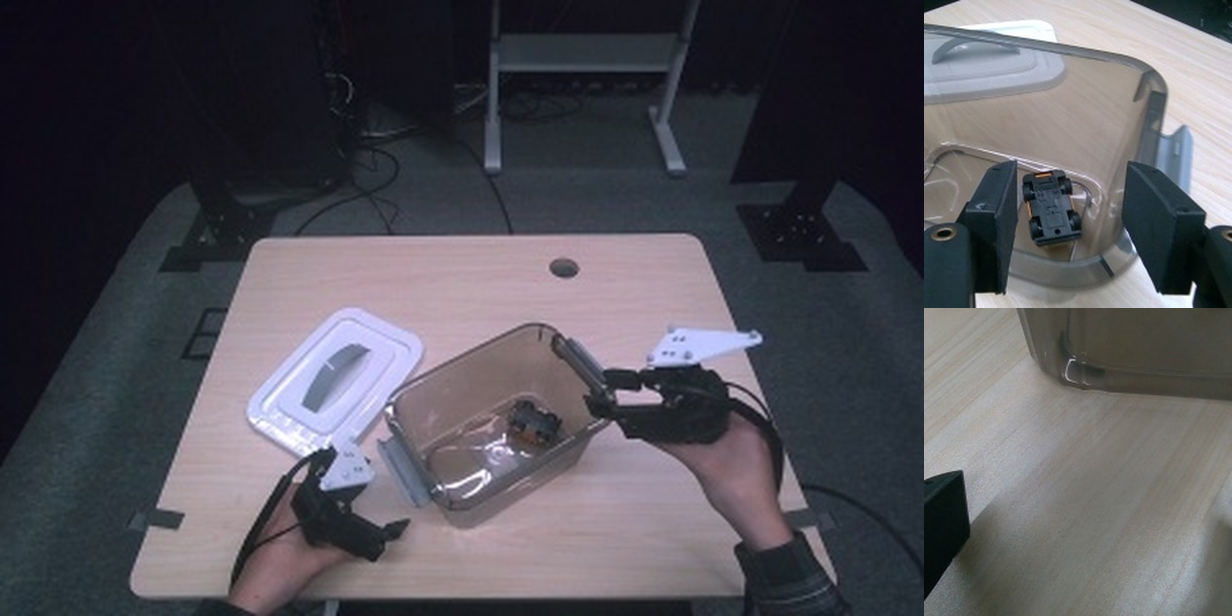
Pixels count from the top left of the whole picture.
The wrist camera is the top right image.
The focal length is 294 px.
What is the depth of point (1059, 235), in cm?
22.9
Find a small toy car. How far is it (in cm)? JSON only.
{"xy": [1050, 206], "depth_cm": 24.3}
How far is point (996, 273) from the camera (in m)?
0.077
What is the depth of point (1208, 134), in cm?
32.4
